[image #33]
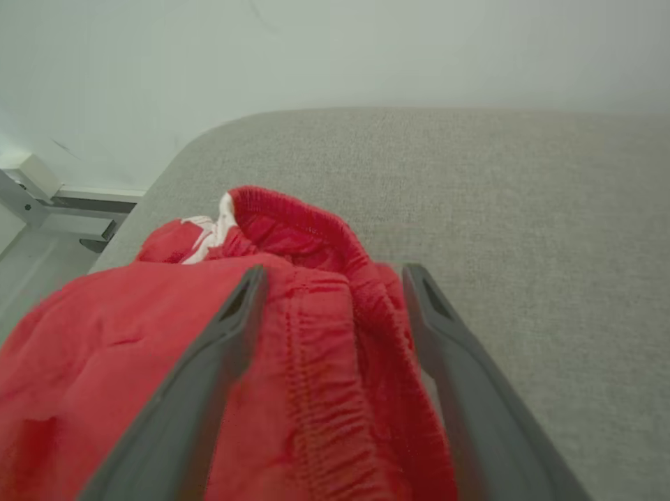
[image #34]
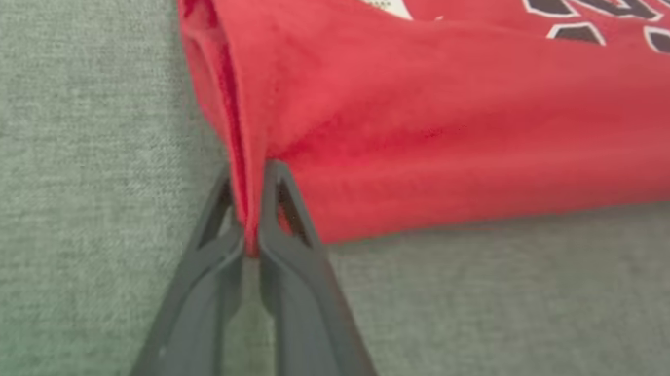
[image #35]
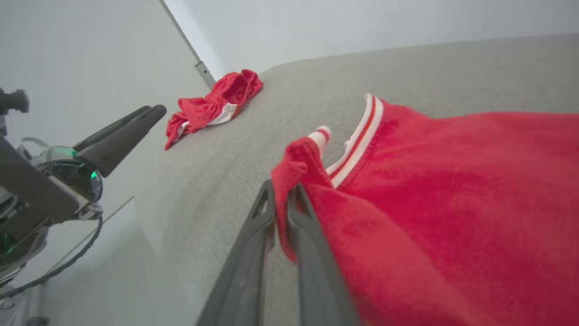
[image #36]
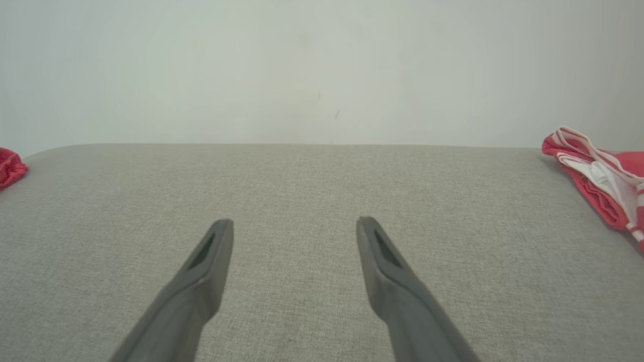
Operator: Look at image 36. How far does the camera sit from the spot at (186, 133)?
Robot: Around 27.3 in
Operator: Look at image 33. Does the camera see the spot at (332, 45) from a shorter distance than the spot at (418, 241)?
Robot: No
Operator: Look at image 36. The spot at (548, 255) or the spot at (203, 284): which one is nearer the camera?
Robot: The spot at (203, 284)
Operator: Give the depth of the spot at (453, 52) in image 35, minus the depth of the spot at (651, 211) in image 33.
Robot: 2.9 in
